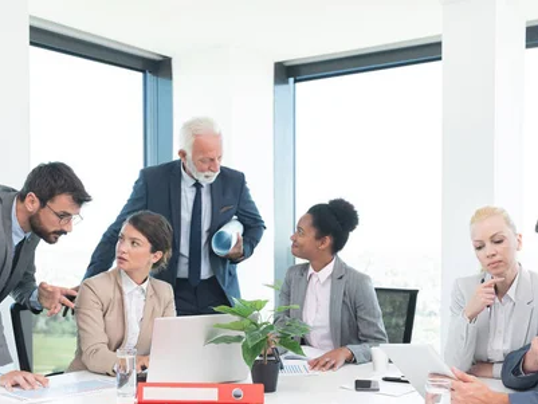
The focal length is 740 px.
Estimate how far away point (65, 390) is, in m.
2.445
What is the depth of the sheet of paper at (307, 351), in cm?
320.5
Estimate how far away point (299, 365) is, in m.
2.936
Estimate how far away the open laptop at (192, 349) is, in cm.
235.4
